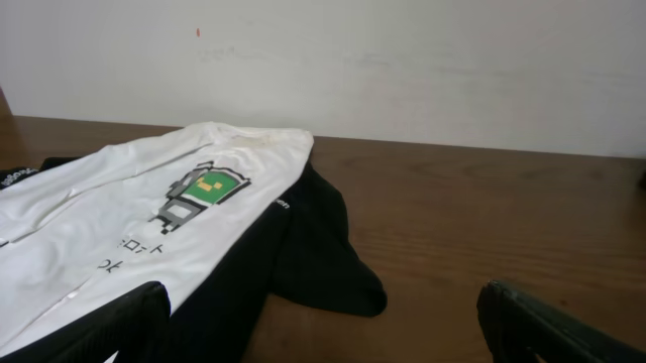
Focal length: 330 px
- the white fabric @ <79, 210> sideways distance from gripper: Left: 265 millimetres
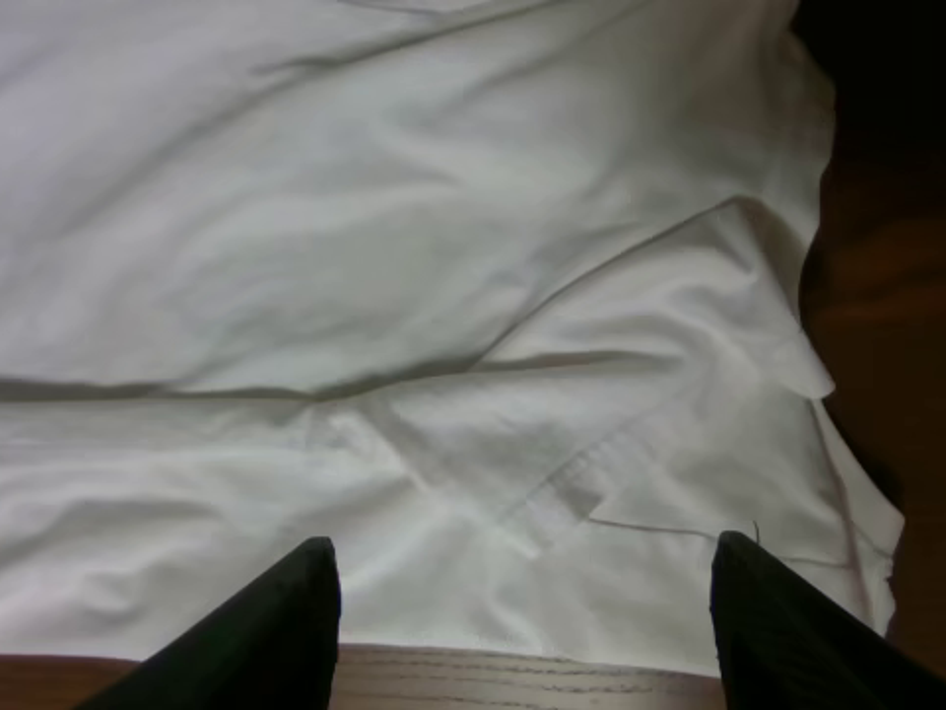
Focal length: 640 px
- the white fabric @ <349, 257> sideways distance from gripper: Left: 71 millimetres
